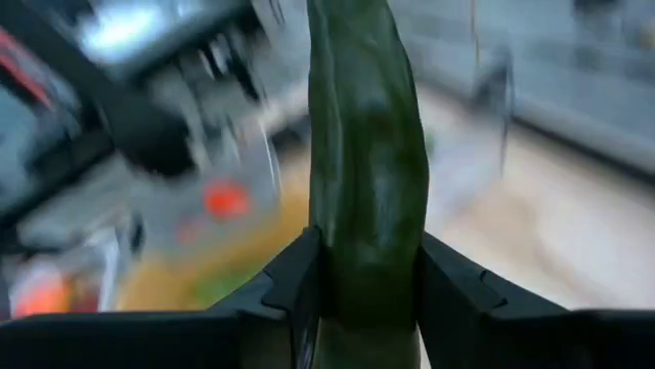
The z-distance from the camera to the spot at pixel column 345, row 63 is 9.2 cm.
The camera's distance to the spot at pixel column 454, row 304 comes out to 6.9 cm.
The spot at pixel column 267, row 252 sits 35.1 cm from the camera.
